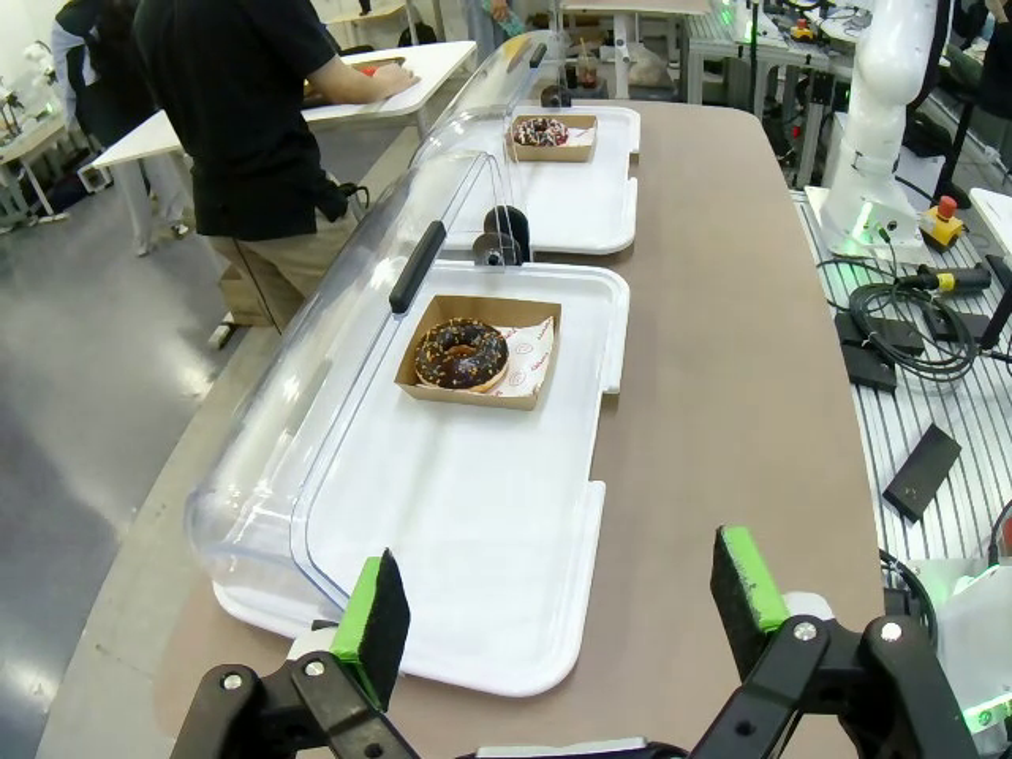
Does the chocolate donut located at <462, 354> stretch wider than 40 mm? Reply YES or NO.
YES.
